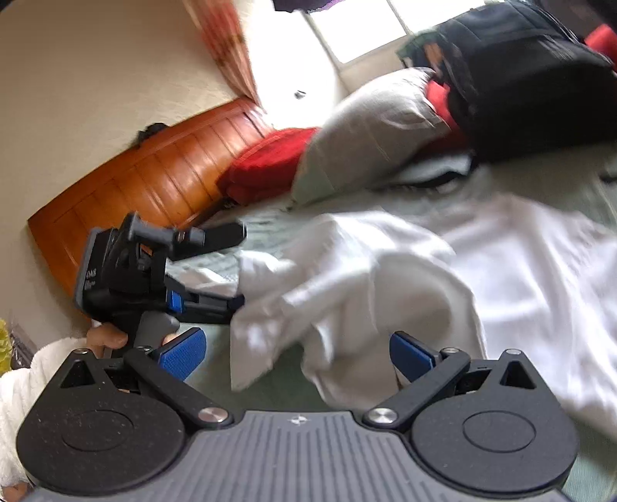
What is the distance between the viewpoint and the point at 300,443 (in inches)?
1.95

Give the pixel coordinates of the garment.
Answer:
[385,285]

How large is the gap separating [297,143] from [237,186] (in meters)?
0.306

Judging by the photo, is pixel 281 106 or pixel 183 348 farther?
pixel 281 106

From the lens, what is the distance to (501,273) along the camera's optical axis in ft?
0.649

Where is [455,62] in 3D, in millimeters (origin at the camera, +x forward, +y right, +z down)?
(341, 266, -343)

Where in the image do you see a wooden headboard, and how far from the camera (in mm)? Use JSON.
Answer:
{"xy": [154, 173], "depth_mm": 1249}

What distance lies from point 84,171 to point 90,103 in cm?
38.6

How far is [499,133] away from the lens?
32.1 cm

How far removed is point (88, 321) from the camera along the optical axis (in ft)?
3.672

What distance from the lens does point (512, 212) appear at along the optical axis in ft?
0.828

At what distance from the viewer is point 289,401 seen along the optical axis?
0.202m

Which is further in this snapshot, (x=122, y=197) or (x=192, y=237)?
(x=122, y=197)

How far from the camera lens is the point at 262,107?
1.651 meters

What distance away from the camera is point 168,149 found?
1.298 meters

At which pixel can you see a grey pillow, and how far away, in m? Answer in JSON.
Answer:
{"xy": [370, 128], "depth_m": 0.564}

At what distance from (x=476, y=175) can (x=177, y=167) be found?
1354 mm

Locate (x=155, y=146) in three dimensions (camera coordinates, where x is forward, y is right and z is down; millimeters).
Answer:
(1256, -733, -610)

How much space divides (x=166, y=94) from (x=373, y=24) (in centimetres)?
178.7

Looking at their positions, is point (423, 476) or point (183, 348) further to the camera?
point (183, 348)
